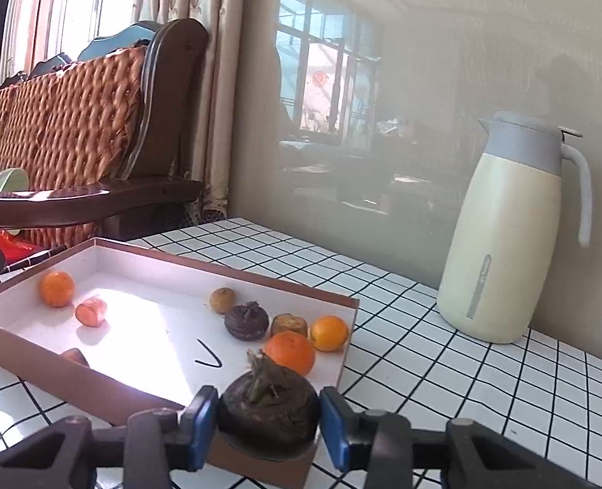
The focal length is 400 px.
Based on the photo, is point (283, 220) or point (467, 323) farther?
point (283, 220)

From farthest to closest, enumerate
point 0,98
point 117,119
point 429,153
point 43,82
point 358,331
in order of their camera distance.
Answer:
point 0,98
point 43,82
point 117,119
point 429,153
point 358,331

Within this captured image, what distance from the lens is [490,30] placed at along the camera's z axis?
0.498m

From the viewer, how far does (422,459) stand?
83 millimetres

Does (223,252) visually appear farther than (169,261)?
Yes

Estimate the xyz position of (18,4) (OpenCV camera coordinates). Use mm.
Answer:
(-1376, -1309, 1390)

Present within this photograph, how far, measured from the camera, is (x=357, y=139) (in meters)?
0.665

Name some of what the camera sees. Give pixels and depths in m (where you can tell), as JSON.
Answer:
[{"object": "grey lid", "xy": [528, 122], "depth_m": 0.390}, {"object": "checked tablecloth", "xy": [494, 393], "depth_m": 0.350}, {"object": "water chestnut", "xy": [270, 409]}]

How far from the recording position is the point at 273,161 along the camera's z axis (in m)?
0.778

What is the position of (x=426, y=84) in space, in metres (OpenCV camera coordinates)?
(0.198, -0.257, 0.578)

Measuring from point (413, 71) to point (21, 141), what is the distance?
3.856 ft

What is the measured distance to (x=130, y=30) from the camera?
0.799m

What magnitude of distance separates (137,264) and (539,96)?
593mm

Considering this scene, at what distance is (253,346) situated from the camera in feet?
1.219

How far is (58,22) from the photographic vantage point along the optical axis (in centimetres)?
157.1

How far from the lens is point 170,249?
1.932 ft

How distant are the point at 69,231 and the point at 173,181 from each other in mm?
266

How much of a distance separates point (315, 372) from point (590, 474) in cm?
28.1
